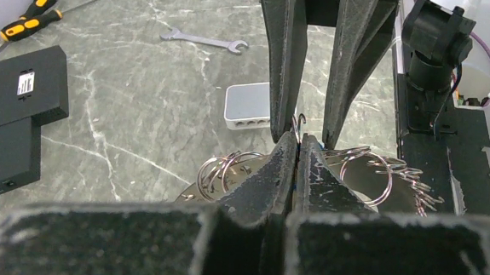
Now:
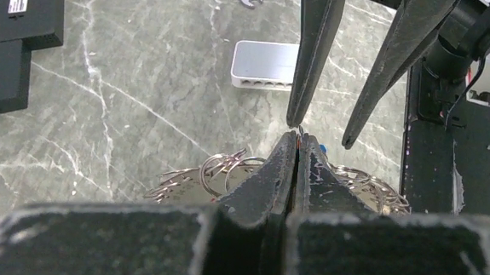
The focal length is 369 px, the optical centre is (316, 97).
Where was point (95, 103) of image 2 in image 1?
[102, 165]
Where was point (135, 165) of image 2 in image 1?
hidden
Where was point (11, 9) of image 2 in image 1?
[20, 91]
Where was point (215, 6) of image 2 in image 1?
[204, 58]
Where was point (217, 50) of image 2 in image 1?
[211, 98]
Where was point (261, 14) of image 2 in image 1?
[248, 59]
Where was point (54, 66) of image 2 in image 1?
[62, 137]
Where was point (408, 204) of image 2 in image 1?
hidden
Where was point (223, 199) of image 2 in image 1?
on the gripper
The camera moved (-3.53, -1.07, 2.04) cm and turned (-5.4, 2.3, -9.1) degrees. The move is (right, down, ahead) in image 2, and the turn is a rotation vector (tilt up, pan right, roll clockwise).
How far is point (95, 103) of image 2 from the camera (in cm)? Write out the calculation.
Match in image 1: (102, 165)
Lens distortion: small
Without the rotation = (102, 165) rotated by (5.4, -2.3, 9.1) degrees = (78, 95)
Parallax in x = 78 − 95 = -17 px
Pixels from centre = 78 − 316 = -238 px
Depth = (focal length × move right − pixels from centre × move ahead) / parallax = (369 × (-3.53) − (-238) × 2.04) / (-17) = (-1302.57 − (-485.52)) / (-17) = -817.05 / (-17) = 48.1 cm
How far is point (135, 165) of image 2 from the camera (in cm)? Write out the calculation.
Match in image 1: hidden, so can't triangulate
Depth ≈ 43.0 cm
